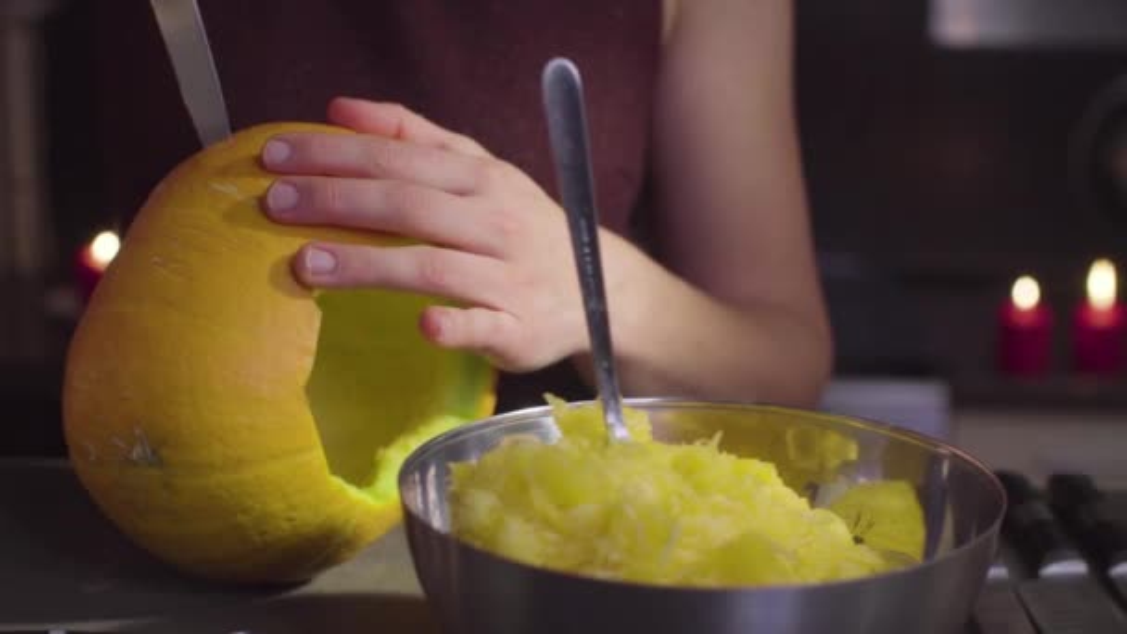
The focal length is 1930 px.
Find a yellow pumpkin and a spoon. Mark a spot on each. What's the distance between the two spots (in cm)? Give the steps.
Yellow pumpkin: at (249, 382), depth: about 79.5 cm
Spoon: at (582, 221), depth: about 78.0 cm
Difference across the image: about 15.3 cm
Depth difference = 79.5 - 78.0 = 1.5 cm
Distance = sqrt(difference across the image^2 + depth difference^2) = sqrt(15.3^2 + 1.5^2) = 15.4 cm
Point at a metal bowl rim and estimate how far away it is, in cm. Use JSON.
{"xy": [703, 403], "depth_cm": 83.9}
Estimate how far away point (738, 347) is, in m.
1.156
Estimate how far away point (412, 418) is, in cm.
89.3
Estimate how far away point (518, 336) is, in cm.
87.9
